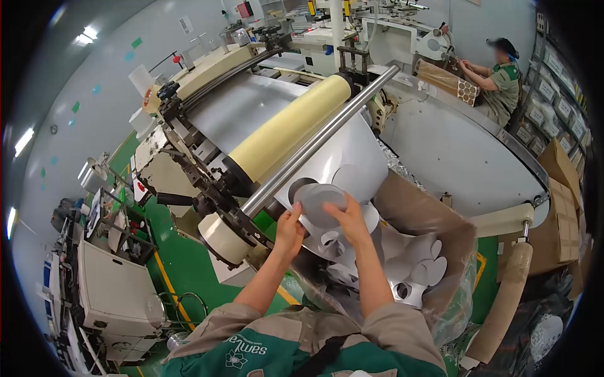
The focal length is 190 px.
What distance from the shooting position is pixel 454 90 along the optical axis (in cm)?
104.6

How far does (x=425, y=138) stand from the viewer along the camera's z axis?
60.0 centimetres

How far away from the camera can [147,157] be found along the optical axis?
426mm

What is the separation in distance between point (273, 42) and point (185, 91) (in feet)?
1.143

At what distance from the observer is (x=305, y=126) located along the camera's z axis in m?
0.413

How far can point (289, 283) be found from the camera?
4.020 ft

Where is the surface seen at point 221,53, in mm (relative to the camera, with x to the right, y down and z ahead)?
(-399, -668, 709)

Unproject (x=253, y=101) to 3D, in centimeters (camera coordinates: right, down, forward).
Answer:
(-17.0, -30.5, 60.2)

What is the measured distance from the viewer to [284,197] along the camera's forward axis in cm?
42.7

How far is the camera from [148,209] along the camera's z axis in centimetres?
204.1

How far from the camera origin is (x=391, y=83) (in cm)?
55.3

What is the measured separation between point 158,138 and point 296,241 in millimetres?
516

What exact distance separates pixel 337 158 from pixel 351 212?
16.0cm

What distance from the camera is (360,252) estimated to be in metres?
0.371

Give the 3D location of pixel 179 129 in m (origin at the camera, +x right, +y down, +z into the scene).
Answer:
(-0.283, -0.138, 0.365)
